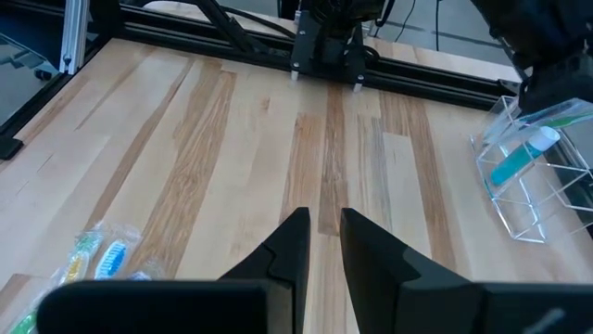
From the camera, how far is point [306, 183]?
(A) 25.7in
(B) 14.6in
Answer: B
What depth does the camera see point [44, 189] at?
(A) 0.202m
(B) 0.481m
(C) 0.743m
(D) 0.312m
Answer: D
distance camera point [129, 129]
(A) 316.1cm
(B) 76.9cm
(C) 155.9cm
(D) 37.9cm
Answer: D
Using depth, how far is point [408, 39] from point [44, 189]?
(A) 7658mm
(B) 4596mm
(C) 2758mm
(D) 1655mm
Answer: C
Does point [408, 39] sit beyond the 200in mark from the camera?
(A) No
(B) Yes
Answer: A
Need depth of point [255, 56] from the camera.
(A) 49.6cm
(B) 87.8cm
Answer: A
